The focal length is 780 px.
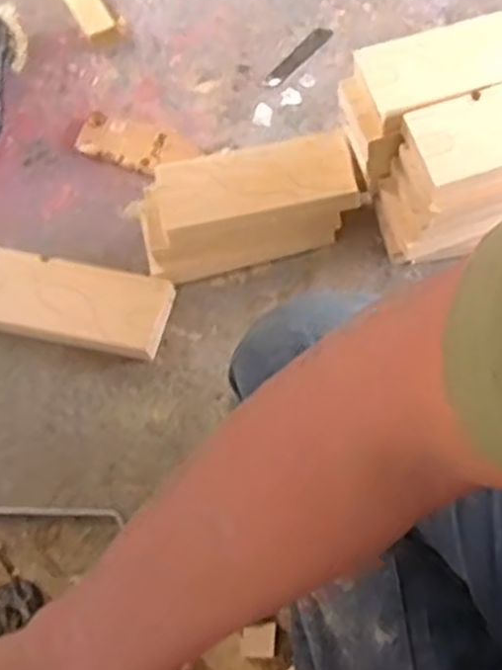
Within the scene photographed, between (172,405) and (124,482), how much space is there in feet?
0.262

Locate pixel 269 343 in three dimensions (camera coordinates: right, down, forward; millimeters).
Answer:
(16, 7, 551)

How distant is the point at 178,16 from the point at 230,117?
0.146 metres

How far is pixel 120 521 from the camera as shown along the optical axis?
2.238 feet

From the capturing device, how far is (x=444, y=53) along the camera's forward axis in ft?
2.158

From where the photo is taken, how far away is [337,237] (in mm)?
759

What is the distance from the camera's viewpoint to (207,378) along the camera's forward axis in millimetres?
733

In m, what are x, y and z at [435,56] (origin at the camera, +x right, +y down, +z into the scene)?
(0.160, -0.237, 0.657)

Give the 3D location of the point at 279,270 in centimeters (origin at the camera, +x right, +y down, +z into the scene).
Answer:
(3.1, -6.2, 76.6)

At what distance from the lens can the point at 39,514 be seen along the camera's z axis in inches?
27.45

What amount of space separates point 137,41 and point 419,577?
25.96 inches

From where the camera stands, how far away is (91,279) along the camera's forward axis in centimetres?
75.7

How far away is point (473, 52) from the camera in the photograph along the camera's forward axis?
0.655 metres

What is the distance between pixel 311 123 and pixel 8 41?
347 millimetres

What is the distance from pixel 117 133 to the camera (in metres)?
0.833

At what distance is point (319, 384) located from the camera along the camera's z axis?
30.6 centimetres
